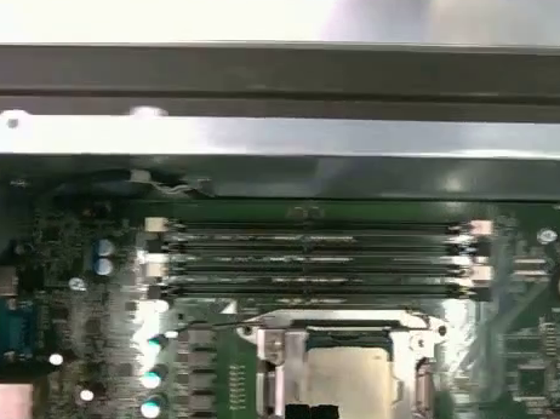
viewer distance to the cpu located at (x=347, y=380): 0.219 m
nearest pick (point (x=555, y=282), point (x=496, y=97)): Point (x=496, y=97)
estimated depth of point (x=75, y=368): 0.225 m
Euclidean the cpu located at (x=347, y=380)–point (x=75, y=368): 0.129 m
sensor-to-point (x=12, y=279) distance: 0.204 m
